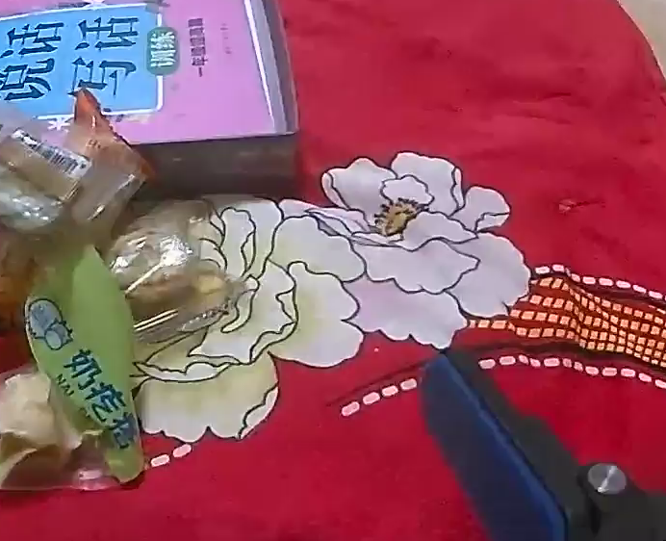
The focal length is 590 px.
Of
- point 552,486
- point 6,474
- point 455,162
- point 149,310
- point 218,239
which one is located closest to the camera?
point 552,486

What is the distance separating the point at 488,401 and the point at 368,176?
0.620 feet

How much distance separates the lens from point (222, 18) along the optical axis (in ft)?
1.137

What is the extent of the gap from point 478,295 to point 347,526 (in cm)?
10.9

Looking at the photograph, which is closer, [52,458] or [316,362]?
[52,458]

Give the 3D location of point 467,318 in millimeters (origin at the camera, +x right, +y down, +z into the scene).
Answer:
(56, 20, 241)

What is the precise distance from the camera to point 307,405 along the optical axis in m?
0.213

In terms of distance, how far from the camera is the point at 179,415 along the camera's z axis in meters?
0.205

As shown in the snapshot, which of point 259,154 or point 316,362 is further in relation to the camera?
point 259,154

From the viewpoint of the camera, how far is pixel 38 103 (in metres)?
0.287

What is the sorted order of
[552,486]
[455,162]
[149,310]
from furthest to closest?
[455,162] > [149,310] > [552,486]

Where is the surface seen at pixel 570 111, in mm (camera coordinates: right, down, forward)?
(152, -90, 337)

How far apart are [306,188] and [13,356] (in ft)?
0.501

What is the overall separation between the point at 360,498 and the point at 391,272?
0.094 meters

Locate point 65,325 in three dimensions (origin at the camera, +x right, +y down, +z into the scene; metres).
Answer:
(-0.088, 0.020, 0.182)

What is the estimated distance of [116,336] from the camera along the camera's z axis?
0.611 ft

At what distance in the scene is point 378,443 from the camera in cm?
20.8

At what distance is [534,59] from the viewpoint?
362mm

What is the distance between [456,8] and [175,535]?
0.365 metres

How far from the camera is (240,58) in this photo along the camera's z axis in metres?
0.327

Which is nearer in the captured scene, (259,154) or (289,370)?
(289,370)

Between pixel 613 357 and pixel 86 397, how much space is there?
0.714 ft

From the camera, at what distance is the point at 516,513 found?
8.7cm
